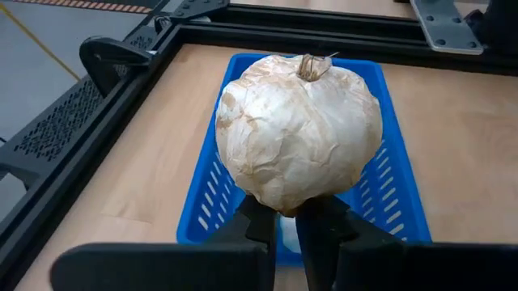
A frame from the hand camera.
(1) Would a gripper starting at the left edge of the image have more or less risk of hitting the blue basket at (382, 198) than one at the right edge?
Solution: less
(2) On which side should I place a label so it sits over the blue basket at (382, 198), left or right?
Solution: right
